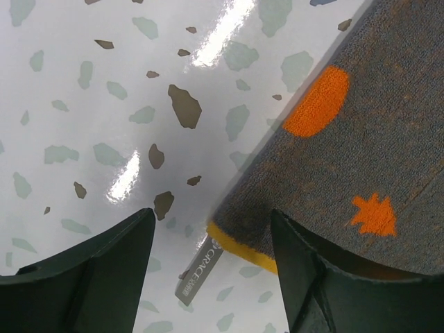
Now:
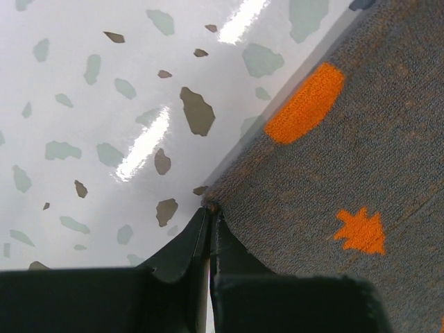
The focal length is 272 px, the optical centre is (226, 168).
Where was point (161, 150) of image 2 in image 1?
[154, 145]
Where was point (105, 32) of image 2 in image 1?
[95, 41]
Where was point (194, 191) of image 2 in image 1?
[188, 182]
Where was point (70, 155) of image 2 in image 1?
[68, 157]
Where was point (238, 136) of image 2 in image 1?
[225, 126]
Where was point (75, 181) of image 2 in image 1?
[75, 183]
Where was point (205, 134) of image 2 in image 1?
[194, 127]
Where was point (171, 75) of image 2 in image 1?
[158, 75]
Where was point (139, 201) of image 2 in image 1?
[136, 197]
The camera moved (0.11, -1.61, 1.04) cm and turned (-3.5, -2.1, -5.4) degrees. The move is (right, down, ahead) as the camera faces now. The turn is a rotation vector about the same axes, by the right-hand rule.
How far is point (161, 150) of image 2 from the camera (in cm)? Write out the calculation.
Match in image 1: (154, 145)
Lens distortion: small
Corrected for the turn = (154, 145) rotated by (3.5, 2.1, 5.4) degrees = (167, 122)
Shift in y = 122 - 150 = -28 px
Pixels from centre = 122 - 168 = -46 px
Depth = (focal length * move down - pixels from centre * move ahead) / shift = (272 * (-1.61) - (-46) * 1.04) / (-28) = (-437.92 - (-47.84)) / (-28) = -390.08 / (-28) = 13.9 cm
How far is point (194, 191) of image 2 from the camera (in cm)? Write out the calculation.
Match in image 1: (188, 182)
Lens distortion: small
Corrected for the turn = (188, 182) rotated by (3.5, 2.1, 5.4) degrees = (198, 162)
Shift in y = 162 - 191 = -29 px
Pixels from centre = 162 - 168 = -6 px
Depth = (focal length * move down - pixels from centre * move ahead) / shift = (272 * (-1.61) - (-6) * 1.04) / (-29) = (-437.92 - (-6.24)) / (-29) = -431.68 / (-29) = 14.9 cm
